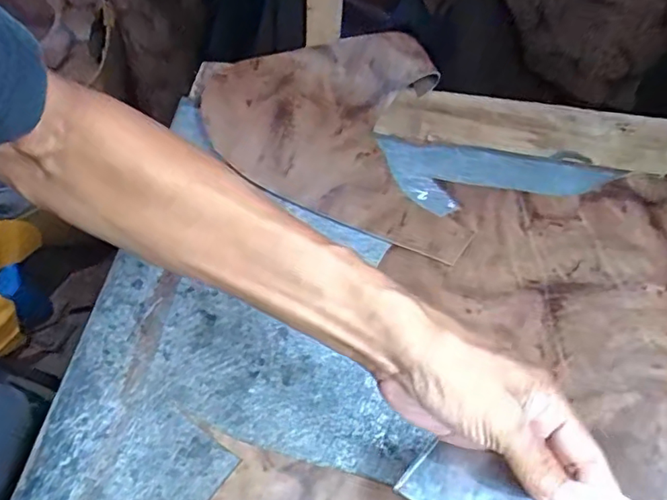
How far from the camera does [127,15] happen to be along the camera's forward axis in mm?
1270

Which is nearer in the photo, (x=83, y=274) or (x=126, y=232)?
(x=126, y=232)

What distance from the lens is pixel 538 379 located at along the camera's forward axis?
10.70 inches

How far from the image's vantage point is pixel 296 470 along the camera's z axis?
0.382m

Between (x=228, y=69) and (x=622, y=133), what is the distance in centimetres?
44.5

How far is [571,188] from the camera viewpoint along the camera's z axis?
0.548 metres

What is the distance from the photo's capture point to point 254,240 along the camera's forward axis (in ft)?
0.940

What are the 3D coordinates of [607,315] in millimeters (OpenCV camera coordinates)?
(242, 58, 464)

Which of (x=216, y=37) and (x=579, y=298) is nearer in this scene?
(x=579, y=298)

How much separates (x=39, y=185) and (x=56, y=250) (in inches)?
51.59

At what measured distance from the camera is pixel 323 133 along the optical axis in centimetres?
52.8

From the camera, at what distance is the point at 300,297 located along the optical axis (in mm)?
286

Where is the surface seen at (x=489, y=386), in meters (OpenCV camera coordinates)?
(0.076, 0.067, 0.258)

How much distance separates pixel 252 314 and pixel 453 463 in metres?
0.214

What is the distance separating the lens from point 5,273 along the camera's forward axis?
1314 millimetres

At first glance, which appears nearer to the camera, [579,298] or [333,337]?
[333,337]

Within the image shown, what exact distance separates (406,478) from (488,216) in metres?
0.292

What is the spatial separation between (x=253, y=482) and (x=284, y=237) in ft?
0.654

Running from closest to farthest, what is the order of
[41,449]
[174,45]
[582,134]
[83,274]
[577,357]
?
[41,449] < [577,357] < [582,134] < [174,45] < [83,274]

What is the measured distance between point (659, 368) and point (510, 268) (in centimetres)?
14.3

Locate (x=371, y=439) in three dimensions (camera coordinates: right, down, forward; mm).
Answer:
(29, 145, 403)

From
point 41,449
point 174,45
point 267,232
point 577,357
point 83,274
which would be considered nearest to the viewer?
point 267,232

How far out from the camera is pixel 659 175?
564mm
